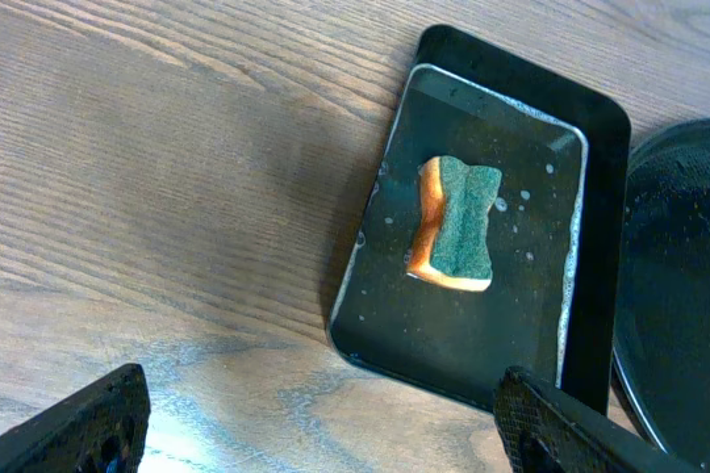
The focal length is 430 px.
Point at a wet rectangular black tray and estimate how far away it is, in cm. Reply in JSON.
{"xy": [493, 112], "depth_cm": 36.2}
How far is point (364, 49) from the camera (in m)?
0.359
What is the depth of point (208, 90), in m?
0.319
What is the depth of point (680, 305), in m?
0.341
